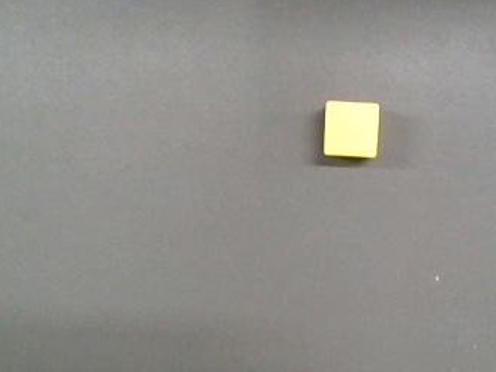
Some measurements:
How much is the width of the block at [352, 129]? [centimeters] 6
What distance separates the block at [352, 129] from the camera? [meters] 0.55
